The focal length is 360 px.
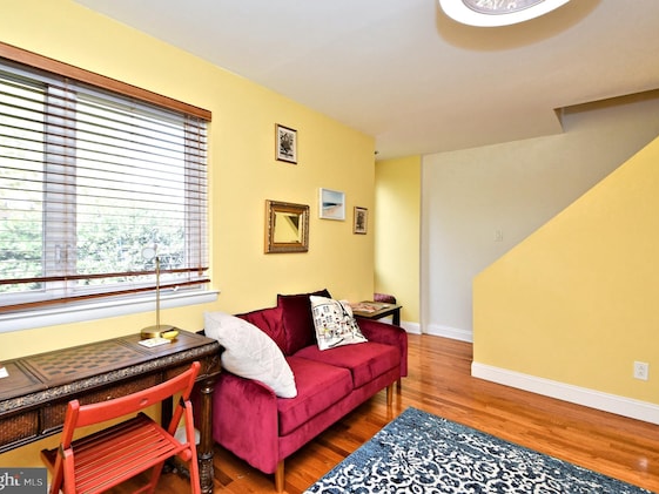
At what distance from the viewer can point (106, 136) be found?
193 cm

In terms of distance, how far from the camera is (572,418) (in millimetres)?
2503

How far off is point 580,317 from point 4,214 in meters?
3.67

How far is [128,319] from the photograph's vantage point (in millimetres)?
1975

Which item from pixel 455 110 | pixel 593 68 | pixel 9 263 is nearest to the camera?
pixel 9 263

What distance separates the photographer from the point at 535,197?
13.0 feet

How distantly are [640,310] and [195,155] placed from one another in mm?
3280

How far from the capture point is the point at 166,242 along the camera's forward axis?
2.19 m

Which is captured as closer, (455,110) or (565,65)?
(565,65)

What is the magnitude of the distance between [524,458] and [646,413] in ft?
3.97

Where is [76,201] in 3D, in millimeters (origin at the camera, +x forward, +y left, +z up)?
(1826, 1257, 229)

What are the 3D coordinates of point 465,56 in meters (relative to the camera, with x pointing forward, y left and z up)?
(2.18, -0.85, 1.19)

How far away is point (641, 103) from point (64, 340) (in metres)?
4.91

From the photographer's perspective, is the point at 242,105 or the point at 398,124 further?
the point at 398,124

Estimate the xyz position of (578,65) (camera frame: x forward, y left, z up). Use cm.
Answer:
(227, -163, 119)

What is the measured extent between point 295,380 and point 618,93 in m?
3.23

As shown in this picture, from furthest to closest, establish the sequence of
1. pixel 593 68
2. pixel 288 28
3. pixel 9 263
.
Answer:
pixel 593 68, pixel 288 28, pixel 9 263

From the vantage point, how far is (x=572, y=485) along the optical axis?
179 cm

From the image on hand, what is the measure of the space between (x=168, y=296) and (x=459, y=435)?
79.6 inches

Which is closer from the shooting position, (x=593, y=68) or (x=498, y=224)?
(x=593, y=68)

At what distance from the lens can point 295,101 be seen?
2912 millimetres

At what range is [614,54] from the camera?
7.02ft

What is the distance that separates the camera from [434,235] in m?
4.76
